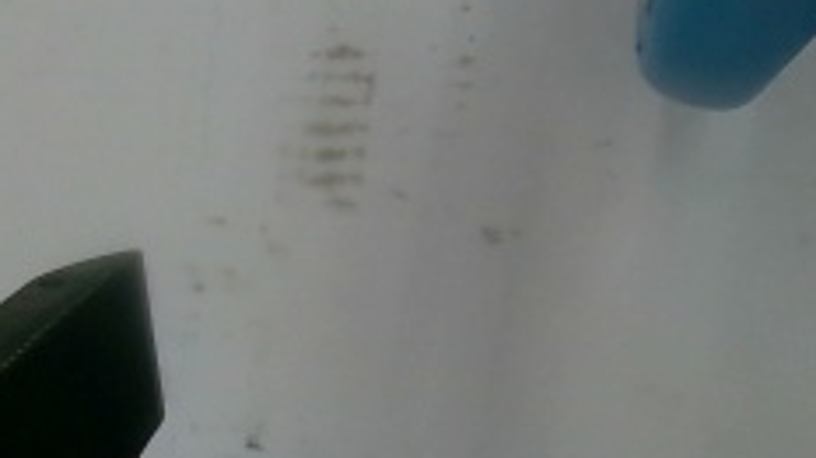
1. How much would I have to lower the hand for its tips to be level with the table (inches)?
8.2
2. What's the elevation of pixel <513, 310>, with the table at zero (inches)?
0.0
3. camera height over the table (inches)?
12.7
